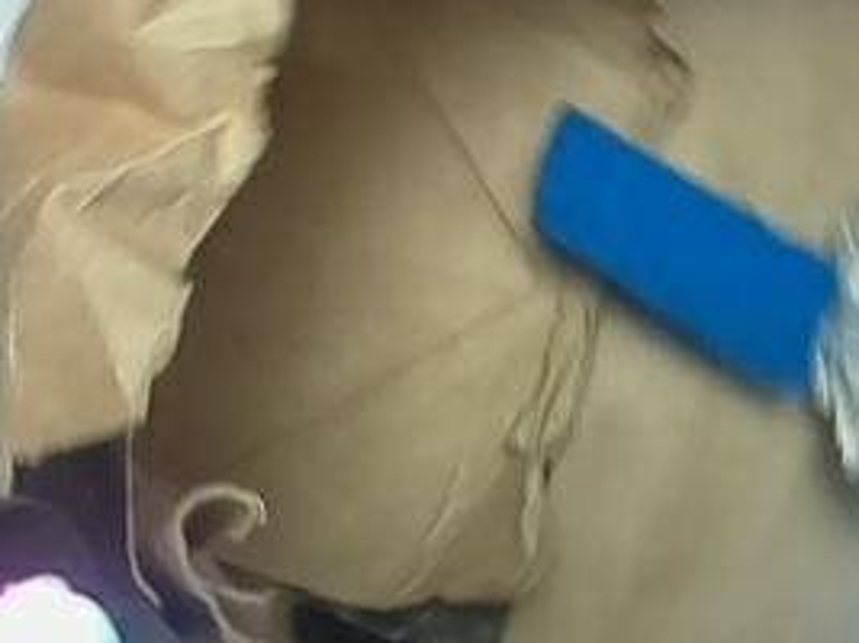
**Looking at the blue sponge, how wide is it? Round it.**
Around 3 cm

**Measure longest side of the blue sponge. Round it.**
Around 7 cm

**Could you estimate how far the blue sponge is from the camera? Round it.**
Around 22 cm

